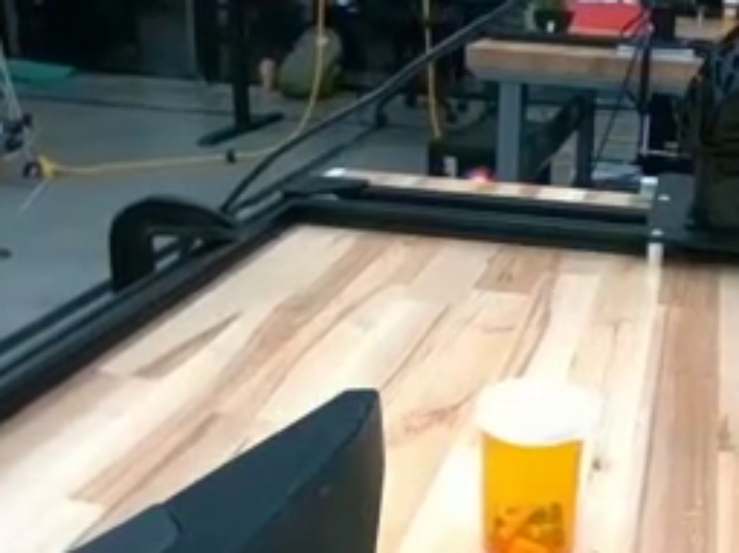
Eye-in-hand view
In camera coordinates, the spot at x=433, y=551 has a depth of 39.6 cm.
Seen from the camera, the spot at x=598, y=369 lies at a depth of 55.5 cm.
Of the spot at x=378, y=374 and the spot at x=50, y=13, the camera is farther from the spot at x=50, y=13.
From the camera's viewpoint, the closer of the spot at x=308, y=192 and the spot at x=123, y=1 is the spot at x=308, y=192.
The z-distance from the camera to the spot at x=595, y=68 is 156.5 cm.
